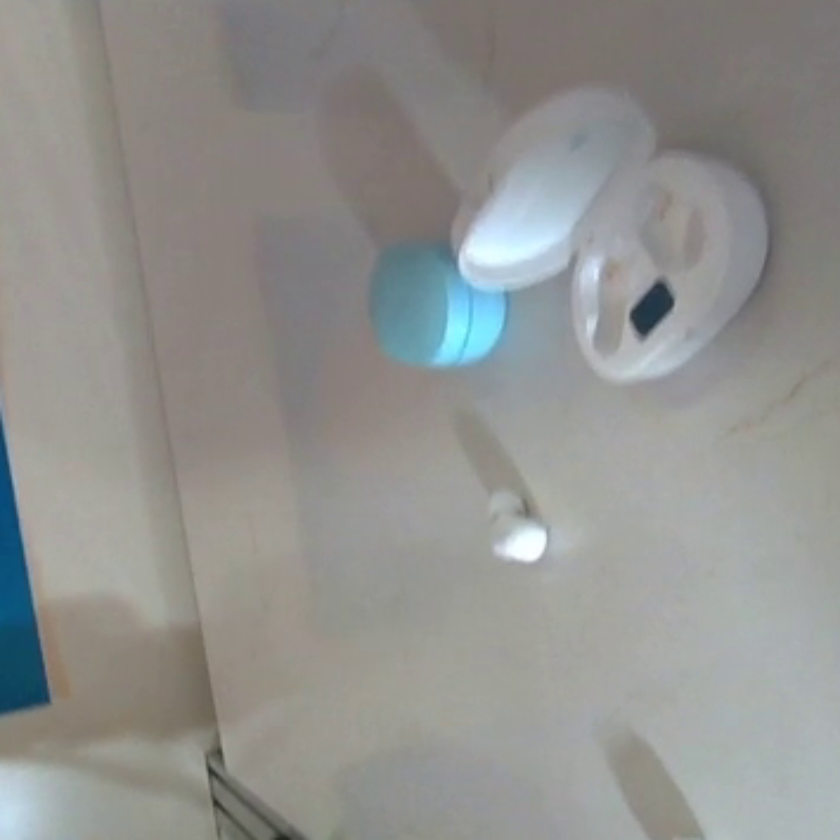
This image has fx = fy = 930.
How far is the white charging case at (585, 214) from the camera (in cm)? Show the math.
Real size ~ 6.4 cm
Edge pixels: (496, 150), (731, 318)
Apparent size = sqrt((731 - 496)**2 + (318 - 150)**2) = 289 px
Depth = focal length * real size / apparent size = 930 * 6.4 / 289 = 20.6 cm
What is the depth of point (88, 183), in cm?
82.9
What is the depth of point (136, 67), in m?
0.709
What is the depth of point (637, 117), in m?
0.214
